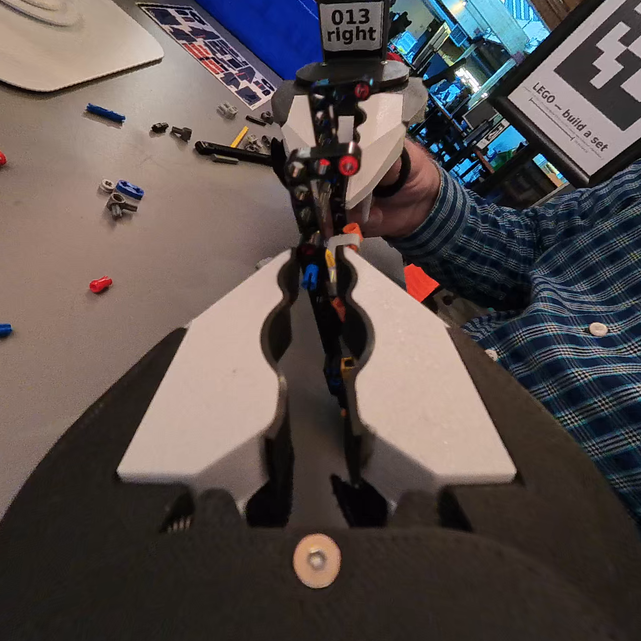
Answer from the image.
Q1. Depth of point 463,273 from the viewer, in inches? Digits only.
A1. 16.1

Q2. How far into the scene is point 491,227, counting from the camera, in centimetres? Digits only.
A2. 38.9

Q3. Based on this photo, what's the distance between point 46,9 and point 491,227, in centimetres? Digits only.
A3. 41.8

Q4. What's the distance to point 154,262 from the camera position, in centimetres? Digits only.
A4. 22.1

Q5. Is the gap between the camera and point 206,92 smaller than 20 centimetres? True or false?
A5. False

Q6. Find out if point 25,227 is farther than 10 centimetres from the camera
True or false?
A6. True

